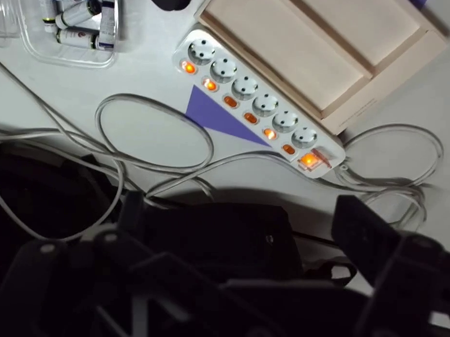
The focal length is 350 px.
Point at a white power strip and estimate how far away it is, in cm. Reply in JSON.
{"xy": [216, 70], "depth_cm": 54.2}
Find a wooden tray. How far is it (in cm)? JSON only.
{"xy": [337, 43], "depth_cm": 49.8}
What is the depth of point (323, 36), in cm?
49.9
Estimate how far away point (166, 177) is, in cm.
71.0
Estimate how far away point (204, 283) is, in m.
0.088
